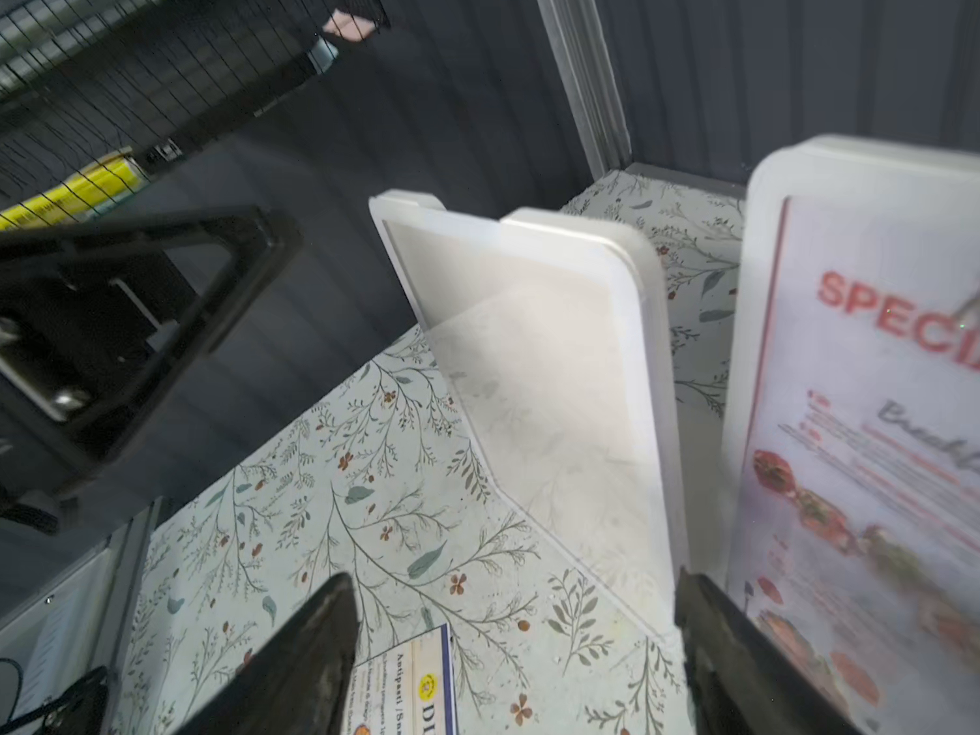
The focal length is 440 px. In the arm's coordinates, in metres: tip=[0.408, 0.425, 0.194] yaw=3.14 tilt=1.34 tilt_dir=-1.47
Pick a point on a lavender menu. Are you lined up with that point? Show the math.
Lavender menu: at (934, 439)
Going straight down, the gripper lands: below the picture
Error right in the picture ≈ 0.092 m
Error up in the picture ≈ 0.023 m
Picture right, in the arm's axes = (cos(yaw), sin(yaw)) = (cos(3.14), sin(3.14)) = (-1.000, 0.002)
Picture up, in the arm's axes = (-sin(yaw), cos(yaw)) = (-0.002, -1.000)
Move = error right × picture right + error up × picture up = 0.092 × (-1.000, 0.002) + 0.023 × (-0.002, -1.000) = (-0.092, -0.023) m
Goal = tip + move = (0.408, 0.425) + (-0.092, -0.023) = (0.316, 0.402) m
Distance to move = √((-0.092)² + (-0.023)²) = 0.095 m
Lined up (within 0.02 m)? 0.095 ≥ 0.02, so no
